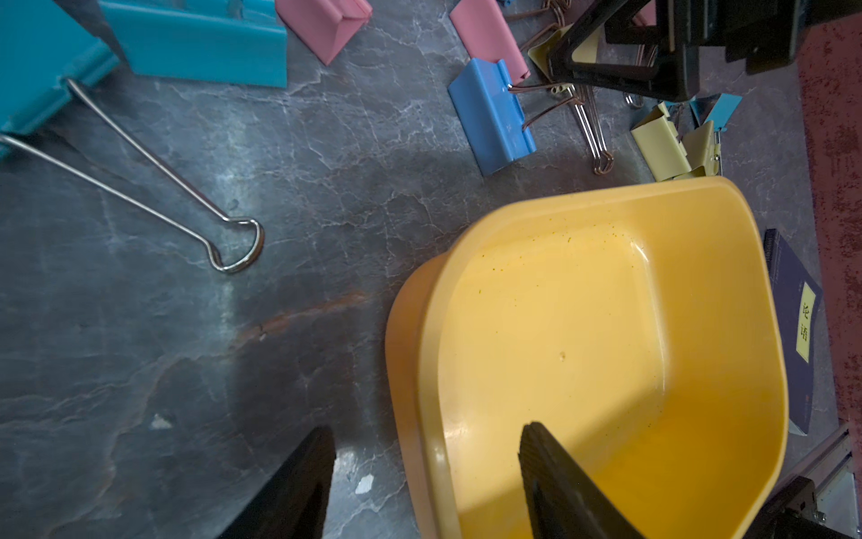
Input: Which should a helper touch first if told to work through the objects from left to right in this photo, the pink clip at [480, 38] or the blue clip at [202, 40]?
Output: The blue clip.
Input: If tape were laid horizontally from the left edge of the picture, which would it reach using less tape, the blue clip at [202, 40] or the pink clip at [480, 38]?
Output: The blue clip.
